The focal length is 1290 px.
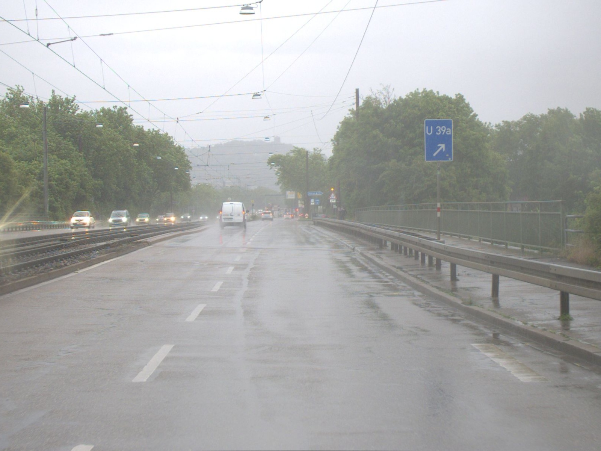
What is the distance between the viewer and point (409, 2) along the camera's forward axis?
1080 inches

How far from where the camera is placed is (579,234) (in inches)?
1191

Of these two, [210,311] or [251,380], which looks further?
[210,311]

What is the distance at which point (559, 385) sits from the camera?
36.1 feet

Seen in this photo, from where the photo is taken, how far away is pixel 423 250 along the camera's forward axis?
33.2 metres

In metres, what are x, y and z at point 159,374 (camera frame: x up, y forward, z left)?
(-1.33, 11.56, 1.27)

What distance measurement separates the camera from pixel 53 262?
30.4 m

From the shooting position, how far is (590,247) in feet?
93.5

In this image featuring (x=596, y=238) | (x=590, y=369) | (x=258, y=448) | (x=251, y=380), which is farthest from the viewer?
(x=596, y=238)

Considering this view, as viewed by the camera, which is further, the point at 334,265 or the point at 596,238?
the point at 596,238

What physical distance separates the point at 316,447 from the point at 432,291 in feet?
64.8

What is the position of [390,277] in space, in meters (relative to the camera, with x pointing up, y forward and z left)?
(-1.12, 27.77, -1.94)

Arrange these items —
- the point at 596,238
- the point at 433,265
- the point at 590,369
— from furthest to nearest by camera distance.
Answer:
the point at 596,238 → the point at 433,265 → the point at 590,369

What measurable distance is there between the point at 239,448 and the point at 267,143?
65.4 ft

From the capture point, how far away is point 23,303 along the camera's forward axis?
766 inches

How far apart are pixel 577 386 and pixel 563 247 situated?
1886 cm

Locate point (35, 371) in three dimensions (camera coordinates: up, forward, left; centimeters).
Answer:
(-131, 1159, 238)

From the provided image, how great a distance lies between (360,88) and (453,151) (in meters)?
2.40

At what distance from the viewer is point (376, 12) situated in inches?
1083

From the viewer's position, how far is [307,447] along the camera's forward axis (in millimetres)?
8087

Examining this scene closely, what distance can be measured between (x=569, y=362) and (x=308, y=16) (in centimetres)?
1610

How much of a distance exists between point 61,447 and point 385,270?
20.0 metres

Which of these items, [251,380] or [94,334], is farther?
[94,334]
